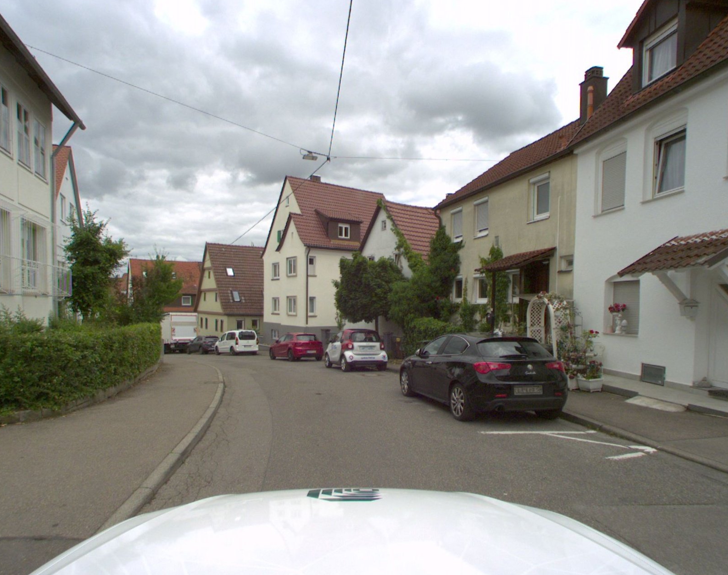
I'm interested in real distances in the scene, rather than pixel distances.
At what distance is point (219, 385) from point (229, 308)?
99.4ft

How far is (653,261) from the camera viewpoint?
848cm

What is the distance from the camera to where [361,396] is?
30.9ft

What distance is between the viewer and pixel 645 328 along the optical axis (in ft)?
32.4

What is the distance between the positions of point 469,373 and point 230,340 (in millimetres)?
25589

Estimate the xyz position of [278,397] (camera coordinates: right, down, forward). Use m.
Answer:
(-1.86, 2.33, 9.21)

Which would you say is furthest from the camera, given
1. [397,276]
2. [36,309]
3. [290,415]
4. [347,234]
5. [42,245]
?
[347,234]

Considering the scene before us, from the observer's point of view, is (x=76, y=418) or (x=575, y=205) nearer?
(x=76, y=418)

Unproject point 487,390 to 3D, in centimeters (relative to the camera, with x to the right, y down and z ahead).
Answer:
(188, 156, 679)

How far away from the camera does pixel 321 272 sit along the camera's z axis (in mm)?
31773

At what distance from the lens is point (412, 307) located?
18.0 metres

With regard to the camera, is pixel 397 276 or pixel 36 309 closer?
pixel 36 309

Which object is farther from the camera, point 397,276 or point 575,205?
point 397,276

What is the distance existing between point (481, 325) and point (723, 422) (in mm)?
7793

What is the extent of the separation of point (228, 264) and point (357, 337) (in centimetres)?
3052

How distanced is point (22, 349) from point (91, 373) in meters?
1.77

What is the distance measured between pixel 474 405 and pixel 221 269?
38.7 meters

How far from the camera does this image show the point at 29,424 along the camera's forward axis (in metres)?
5.62

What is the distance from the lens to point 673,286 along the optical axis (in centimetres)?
871

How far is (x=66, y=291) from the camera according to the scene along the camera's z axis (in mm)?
12706

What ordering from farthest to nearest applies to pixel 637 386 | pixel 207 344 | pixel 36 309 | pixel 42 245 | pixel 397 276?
1. pixel 207 344
2. pixel 397 276
3. pixel 42 245
4. pixel 36 309
5. pixel 637 386

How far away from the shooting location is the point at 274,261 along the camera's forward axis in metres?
36.8

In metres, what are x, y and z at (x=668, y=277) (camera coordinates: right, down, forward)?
(5.69, -0.16, 8.72)
